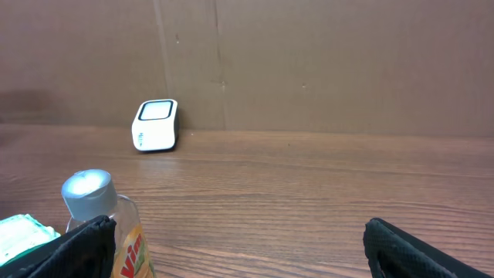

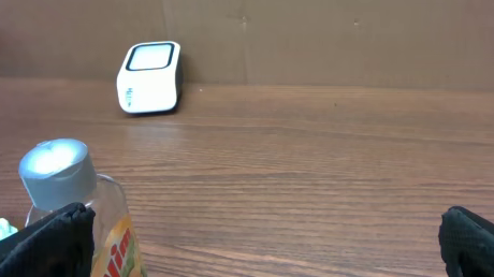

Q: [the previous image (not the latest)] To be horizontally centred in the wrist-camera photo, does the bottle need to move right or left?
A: Right.
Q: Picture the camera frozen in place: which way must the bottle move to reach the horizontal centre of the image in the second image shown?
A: Right.
